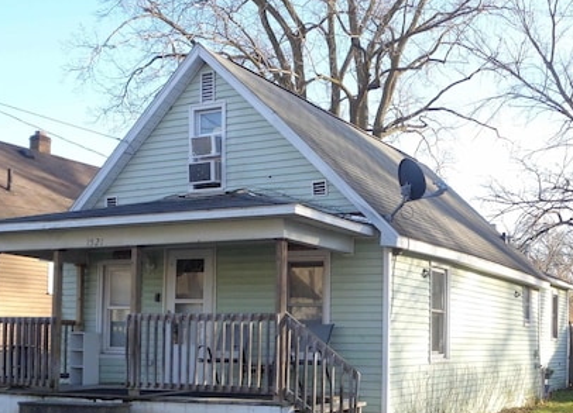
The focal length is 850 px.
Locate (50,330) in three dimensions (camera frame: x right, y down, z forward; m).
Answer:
(-3.34, 1.76, 12.10)

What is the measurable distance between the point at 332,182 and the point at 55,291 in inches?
167

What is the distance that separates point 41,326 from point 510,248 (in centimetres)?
1212

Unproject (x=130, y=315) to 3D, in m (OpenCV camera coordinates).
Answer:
(-2.04, 1.42, 11.18)

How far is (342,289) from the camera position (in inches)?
479

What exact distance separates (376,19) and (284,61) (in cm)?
373

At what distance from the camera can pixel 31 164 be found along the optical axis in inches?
1005

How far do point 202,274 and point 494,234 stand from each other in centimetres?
918

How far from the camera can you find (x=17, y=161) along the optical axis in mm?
25086

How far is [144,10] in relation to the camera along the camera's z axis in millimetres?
28994

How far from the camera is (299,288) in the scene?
497 inches

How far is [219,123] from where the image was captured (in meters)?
14.0

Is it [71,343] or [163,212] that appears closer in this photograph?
[163,212]

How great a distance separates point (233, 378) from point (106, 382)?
11.5 ft

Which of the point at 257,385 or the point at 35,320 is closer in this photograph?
the point at 257,385

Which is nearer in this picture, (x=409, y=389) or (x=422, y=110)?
(x=409, y=389)

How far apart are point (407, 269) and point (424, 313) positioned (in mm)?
875

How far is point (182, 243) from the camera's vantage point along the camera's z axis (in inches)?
443

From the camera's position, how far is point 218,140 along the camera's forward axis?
13.9 metres

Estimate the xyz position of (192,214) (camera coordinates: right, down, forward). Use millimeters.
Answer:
(-1173, 108, 10710)

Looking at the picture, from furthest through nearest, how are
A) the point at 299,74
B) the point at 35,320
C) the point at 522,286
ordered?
1. the point at 299,74
2. the point at 522,286
3. the point at 35,320

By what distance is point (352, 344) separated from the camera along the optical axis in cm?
1199

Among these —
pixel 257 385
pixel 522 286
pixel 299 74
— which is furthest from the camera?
pixel 299 74
